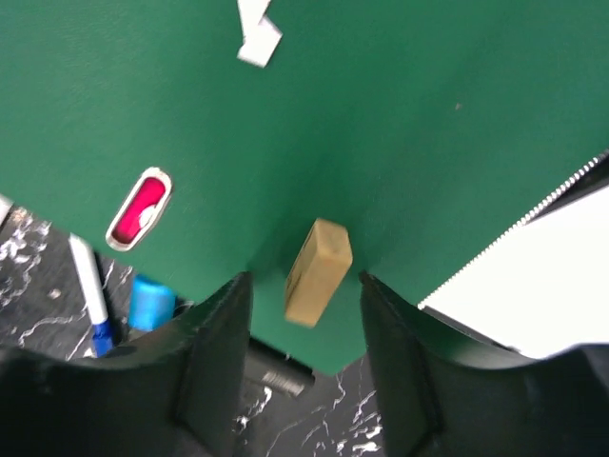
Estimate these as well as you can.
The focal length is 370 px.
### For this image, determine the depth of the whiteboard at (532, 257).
The whiteboard at (532, 257) sits about 17.3 cm away.

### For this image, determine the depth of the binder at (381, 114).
The binder at (381, 114) sits about 12.0 cm away.

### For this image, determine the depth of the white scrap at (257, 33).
The white scrap at (257, 33) sits about 10.6 cm away.

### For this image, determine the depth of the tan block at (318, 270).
The tan block at (318, 270) sits about 12.5 cm away.

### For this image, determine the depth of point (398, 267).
Point (398, 267) sits about 15.4 cm away.

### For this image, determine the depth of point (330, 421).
Point (330, 421) sits about 30.4 cm away.

